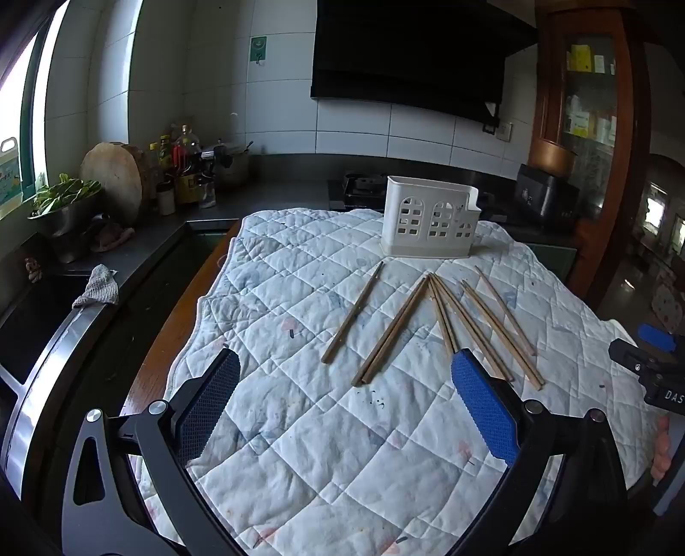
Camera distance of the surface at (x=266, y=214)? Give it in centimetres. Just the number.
66.1
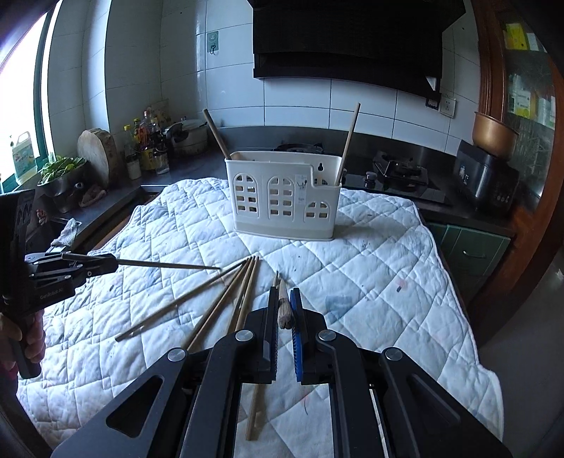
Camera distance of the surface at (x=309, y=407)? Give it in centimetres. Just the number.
17.4
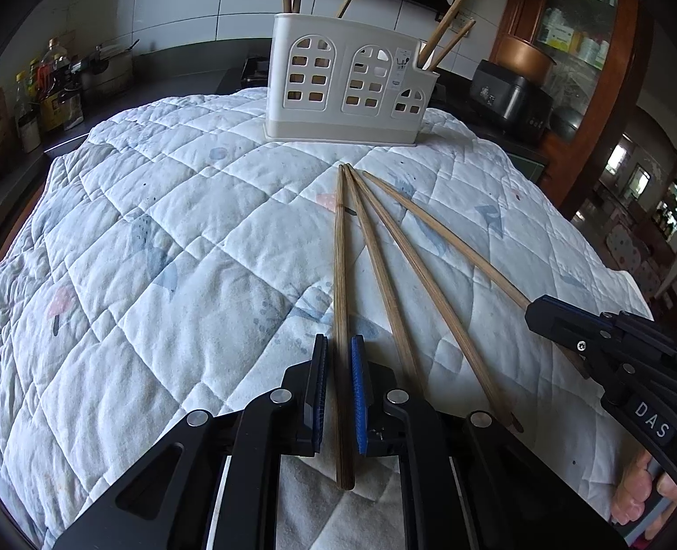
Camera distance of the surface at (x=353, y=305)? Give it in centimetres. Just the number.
14.8
